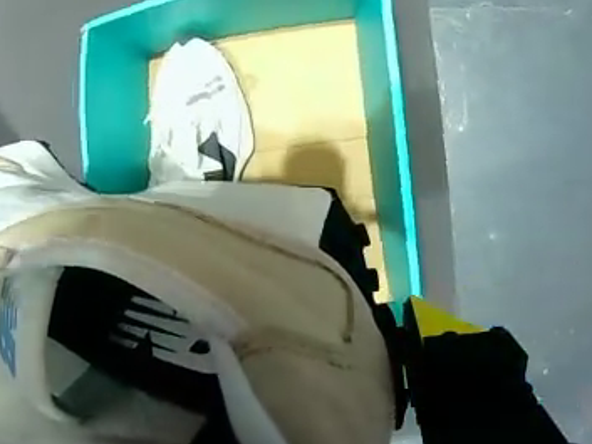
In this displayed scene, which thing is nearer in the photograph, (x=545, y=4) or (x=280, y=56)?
(x=280, y=56)

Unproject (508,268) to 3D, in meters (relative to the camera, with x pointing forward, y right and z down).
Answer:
(1.218, 0.822, 0.211)

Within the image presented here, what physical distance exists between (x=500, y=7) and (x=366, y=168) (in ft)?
3.75

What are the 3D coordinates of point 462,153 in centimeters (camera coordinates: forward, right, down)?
(113.8, 58.0, -23.7)

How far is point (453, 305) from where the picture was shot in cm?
44.2

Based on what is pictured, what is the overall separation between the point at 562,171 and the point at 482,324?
71.1 cm

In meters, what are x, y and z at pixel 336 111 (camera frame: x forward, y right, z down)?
(0.396, 0.044, -0.128)

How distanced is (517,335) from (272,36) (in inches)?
59.70

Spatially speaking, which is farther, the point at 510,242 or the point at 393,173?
the point at 510,242

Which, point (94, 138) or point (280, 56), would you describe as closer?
point (94, 138)

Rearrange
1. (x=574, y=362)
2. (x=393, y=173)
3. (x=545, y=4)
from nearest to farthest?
(x=393, y=173), (x=545, y=4), (x=574, y=362)

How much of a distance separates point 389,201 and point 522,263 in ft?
3.94

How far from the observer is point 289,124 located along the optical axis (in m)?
0.41

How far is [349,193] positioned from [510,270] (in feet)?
3.74

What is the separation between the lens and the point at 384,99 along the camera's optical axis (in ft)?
0.94

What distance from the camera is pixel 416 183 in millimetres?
413

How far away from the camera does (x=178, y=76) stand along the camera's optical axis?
13.63 inches

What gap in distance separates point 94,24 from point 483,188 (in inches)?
49.44

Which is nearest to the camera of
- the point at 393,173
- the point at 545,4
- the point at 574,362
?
the point at 393,173

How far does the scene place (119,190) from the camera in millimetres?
362

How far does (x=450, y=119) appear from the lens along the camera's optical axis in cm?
111.5

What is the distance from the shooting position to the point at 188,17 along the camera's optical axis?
1.017 feet

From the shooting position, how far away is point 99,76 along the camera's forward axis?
0.31m
